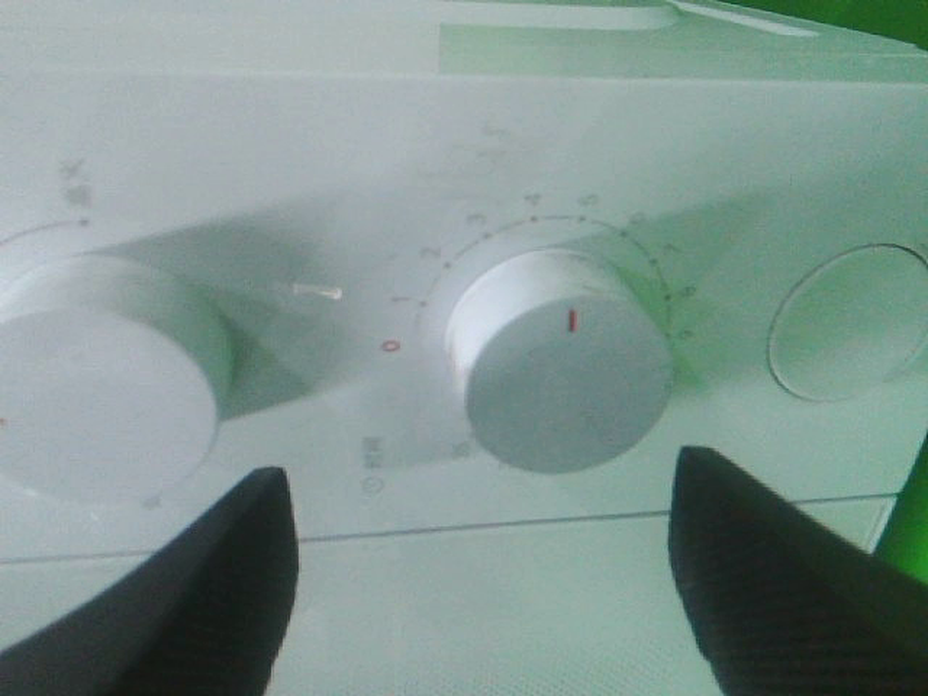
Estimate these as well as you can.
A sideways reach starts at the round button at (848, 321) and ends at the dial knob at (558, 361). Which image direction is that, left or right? left
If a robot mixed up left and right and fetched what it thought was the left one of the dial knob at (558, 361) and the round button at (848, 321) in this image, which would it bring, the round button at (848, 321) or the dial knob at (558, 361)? the round button
